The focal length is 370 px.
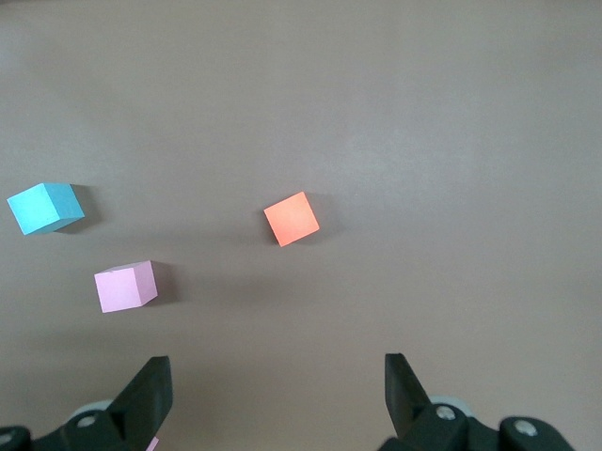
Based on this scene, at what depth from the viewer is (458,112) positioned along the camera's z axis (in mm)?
554

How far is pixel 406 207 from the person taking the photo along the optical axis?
569 millimetres

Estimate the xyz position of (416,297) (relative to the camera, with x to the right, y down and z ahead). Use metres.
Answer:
(0.180, 0.113, 0.581)

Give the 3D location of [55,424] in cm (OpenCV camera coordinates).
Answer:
(-42.4, 33.9, 61.9)

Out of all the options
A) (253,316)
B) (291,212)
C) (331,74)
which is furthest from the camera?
(253,316)

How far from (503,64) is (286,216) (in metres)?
0.40

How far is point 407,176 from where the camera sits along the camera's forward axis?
0.56m

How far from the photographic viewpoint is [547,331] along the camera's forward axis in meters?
0.58

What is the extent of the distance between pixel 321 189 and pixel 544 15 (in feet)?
1.38

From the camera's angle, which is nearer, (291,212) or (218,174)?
(291,212)

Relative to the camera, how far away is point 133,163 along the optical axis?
578 millimetres

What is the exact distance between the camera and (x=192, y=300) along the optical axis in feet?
1.95

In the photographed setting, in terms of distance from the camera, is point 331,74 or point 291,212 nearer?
point 291,212

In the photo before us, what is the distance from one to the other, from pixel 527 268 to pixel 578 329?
130 mm

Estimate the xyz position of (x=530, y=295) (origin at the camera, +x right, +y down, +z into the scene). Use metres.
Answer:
(0.362, 0.109, 0.574)

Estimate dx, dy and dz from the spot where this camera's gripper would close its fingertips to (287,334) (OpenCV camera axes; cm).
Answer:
(-1.5, 11.5, 43.0)

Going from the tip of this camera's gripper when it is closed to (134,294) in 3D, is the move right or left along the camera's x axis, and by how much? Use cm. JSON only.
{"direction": "left", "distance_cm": 23.6}

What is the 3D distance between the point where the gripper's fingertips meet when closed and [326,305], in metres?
0.43

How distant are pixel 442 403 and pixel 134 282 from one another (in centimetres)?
51.1

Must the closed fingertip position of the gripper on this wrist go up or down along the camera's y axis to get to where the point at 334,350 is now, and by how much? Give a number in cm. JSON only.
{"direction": "down", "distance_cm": 14.3}

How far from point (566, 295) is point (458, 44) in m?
0.43

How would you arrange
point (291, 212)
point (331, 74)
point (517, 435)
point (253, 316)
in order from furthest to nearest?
1. point (253, 316)
2. point (331, 74)
3. point (291, 212)
4. point (517, 435)

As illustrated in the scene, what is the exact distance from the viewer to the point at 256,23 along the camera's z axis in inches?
21.80

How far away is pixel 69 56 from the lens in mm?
567

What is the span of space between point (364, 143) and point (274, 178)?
0.15 meters

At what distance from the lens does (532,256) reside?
569 millimetres

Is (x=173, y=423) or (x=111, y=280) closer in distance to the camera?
(x=111, y=280)
